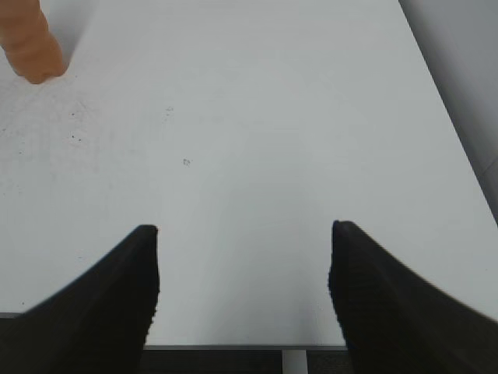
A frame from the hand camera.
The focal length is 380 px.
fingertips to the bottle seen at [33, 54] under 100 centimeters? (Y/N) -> Y
